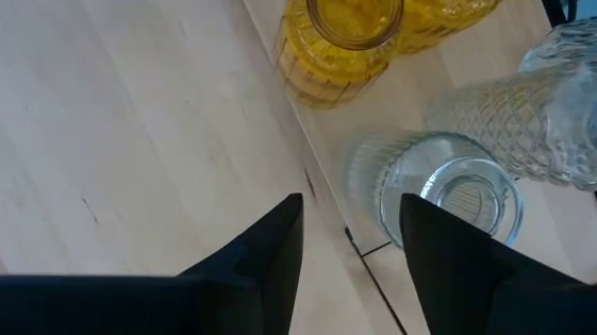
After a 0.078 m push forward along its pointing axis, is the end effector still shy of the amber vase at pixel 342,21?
no
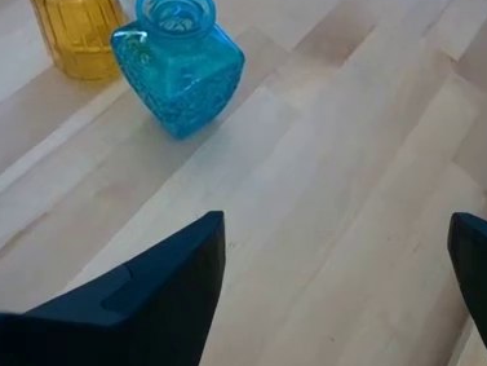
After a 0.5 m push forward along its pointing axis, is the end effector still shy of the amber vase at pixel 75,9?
no
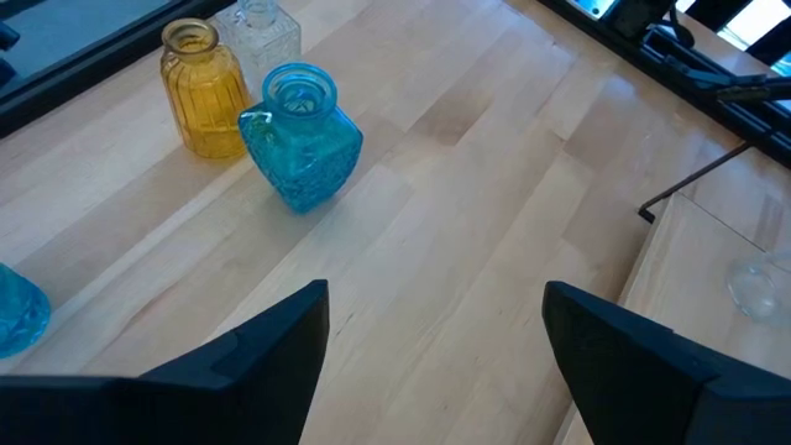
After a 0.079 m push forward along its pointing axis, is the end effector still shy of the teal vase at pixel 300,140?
yes
